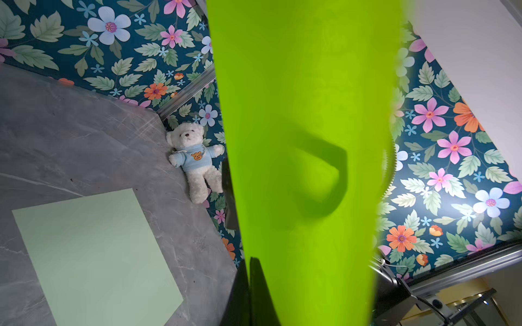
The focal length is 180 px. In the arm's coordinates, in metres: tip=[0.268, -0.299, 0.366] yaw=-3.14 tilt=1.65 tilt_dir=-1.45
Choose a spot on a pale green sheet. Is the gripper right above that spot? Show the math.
Pale green sheet: pixel (93, 253)
Going straight down, the gripper lands: below the picture
Gap right in the picture ≈ -0.020 m
Gap up in the picture ≈ 0.203 m
Picture right, in the arm's axes = (cos(yaw), sin(yaw)) = (cos(-3.14), sin(-3.14)) = (-1.000, -0.002)
Picture up, in the arm's axes = (-sin(yaw), cos(yaw)) = (0.002, -1.000)
Move = gap right × picture right + gap up × picture up = -0.020 × (-1.000, -0.002) + 0.203 × (0.002, -1.000) = (0.020, -0.203) m
Goal = tip + move = (0.268, -0.299) + (0.020, -0.203) = (0.288, -0.502) m
Distance to move = √(0.020² + (-0.203)²) = 0.204 m
Lined up (within 0.02 m)? 0.204 ≥ 0.02, so no
